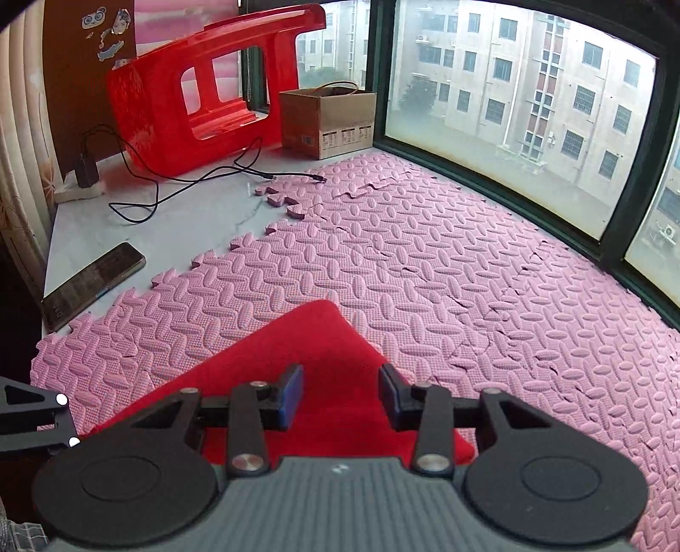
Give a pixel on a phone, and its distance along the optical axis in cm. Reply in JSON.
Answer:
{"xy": [94, 285], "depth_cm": 31.3}

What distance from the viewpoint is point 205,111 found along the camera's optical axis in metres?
0.804

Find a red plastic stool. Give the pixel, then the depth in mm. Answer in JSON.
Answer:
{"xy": [204, 94], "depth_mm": 767}

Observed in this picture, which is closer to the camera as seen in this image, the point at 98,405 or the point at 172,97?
the point at 98,405

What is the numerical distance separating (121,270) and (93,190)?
0.370m

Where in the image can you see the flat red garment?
[327, 340]

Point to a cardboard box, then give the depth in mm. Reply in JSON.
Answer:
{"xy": [327, 123], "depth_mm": 585}

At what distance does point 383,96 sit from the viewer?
2.105 ft

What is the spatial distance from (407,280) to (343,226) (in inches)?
5.04

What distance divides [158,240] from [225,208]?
0.120 meters

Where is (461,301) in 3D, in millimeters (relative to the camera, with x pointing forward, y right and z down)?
(322, 132, 8)

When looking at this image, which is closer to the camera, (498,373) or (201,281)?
(498,373)

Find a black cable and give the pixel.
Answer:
(195, 181)

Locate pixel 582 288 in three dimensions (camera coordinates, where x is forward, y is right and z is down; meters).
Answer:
(0.350, 0.343, -0.009)

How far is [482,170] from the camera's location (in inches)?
22.56

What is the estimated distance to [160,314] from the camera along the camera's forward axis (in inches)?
11.26

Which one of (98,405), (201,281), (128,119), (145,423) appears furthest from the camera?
(128,119)

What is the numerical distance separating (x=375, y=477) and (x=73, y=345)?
34.4cm

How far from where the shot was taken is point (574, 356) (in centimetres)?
26.7

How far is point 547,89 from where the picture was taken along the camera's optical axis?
37.6 cm

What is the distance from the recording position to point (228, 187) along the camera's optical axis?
1.706 feet

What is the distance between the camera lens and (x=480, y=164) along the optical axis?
22.48 inches
